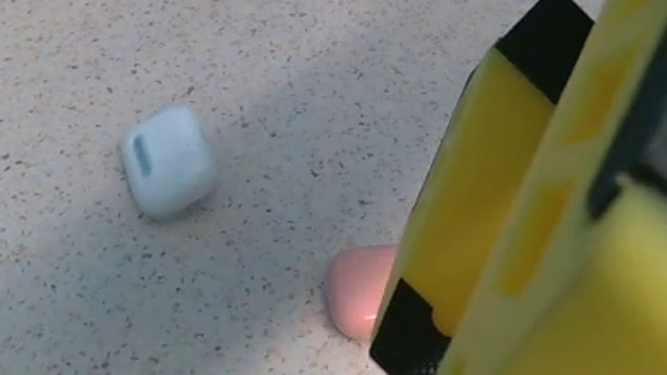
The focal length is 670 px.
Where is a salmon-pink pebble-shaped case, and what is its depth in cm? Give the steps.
Pixel: (360, 291)
Edge pixels: (339, 332), (366, 247)
Size in pixels = sqrt((366 - 339)^2 + (332 - 247)^2) = 89 px
Physical size: about 4.1 cm
Distance from the camera = focal length * physical size / size in pixels = 670 * 4.1 / 89 = 30.9 cm
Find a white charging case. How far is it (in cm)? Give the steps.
Pixel: (168, 161)
Edge pixels: (127, 183), (208, 145)
Size in pixels = sqrt((208 - 127)^2 + (183 - 145)^2) = 89 px
Physical size: about 4.6 cm
Distance from the camera = focal length * physical size / size in pixels = 670 * 4.6 / 89 = 34.6 cm
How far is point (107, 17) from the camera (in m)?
0.432
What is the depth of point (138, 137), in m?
0.354
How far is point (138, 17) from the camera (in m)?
0.433
